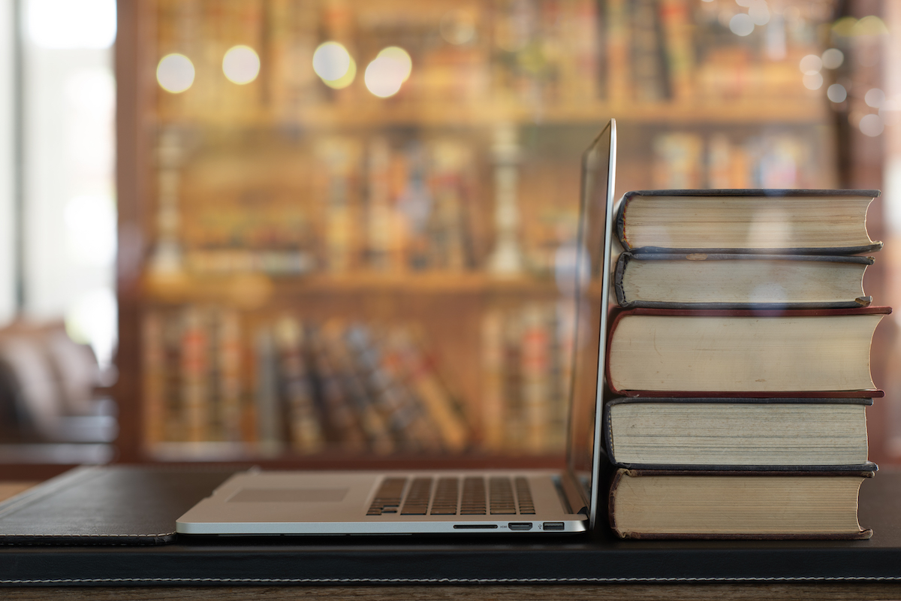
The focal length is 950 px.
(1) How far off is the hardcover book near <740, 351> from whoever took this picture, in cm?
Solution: about 52.9cm
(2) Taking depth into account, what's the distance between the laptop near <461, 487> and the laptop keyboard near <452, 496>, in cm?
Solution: about 2.7cm
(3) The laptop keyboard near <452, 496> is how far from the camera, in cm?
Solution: about 58.4cm
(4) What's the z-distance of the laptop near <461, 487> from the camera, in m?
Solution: about 0.610m
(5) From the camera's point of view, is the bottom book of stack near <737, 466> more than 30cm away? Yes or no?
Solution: yes
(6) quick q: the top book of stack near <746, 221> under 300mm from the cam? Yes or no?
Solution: no
